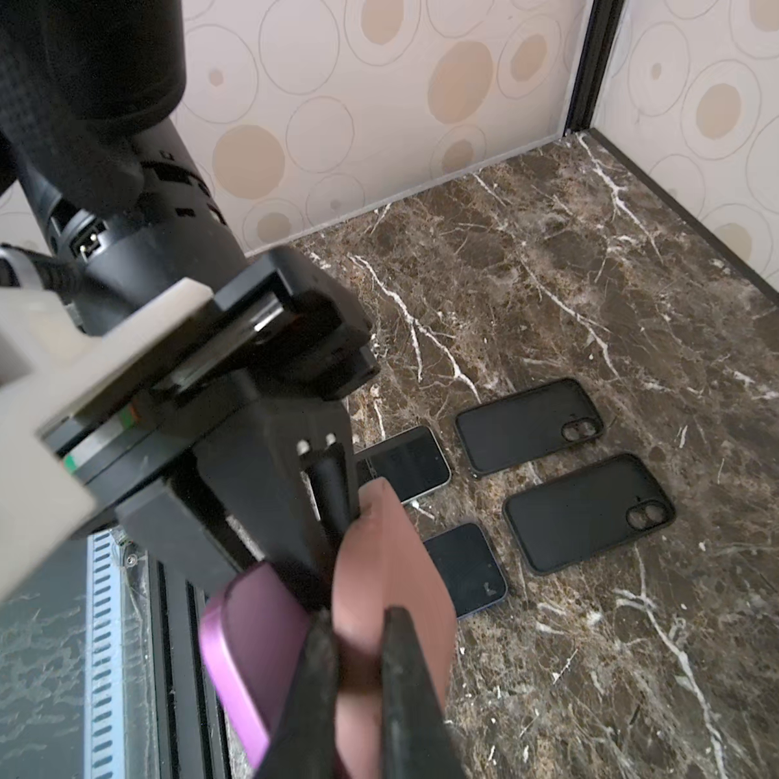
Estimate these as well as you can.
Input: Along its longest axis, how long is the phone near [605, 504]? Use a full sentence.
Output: The estimate for the length of the phone near [605, 504] is 15.0 centimeters.
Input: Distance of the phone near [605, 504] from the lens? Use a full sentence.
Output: The distance between the lens and the phone near [605, 504] is 42.8 centimeters.
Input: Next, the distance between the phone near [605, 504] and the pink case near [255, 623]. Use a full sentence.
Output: Measured point to point, the phone near [605, 504] and the pink case near [255, 623] are 42.7 centimeters apart.
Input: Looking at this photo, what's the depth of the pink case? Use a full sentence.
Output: Looking through the camera, the pink case is about 9.8 centimeters away.
